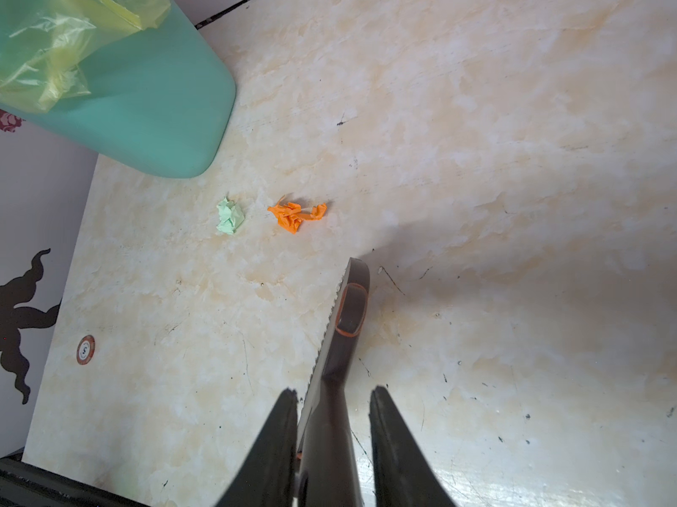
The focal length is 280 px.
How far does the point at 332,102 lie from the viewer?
35.9cm

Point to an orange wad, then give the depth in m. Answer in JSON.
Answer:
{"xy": [296, 215], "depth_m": 0.326}

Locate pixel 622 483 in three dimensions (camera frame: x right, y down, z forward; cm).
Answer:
(18.4, 13.9, 19.5)

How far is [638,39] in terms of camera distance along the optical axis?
0.794 feet

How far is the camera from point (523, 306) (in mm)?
235

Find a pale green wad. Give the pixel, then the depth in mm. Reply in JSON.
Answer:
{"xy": [230, 215], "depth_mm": 365}

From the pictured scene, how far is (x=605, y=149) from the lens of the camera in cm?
23.6

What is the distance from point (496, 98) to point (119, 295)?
1.833 ft

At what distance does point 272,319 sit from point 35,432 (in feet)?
1.496

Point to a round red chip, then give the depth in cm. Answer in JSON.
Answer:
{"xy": [85, 350], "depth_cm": 43.8}

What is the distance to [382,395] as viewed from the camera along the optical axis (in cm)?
8.5

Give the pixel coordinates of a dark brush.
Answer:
(345, 316)

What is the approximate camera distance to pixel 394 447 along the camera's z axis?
0.214 feet

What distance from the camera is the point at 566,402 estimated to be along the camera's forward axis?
0.214 metres

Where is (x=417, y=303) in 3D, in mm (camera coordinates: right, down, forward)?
(72, 42, 267)

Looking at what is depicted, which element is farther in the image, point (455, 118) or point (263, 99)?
point (263, 99)

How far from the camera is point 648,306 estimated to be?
0.207m

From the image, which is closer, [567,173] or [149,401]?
[567,173]

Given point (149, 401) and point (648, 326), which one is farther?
point (149, 401)

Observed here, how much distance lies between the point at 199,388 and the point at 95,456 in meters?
0.192

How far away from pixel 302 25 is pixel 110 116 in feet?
0.947
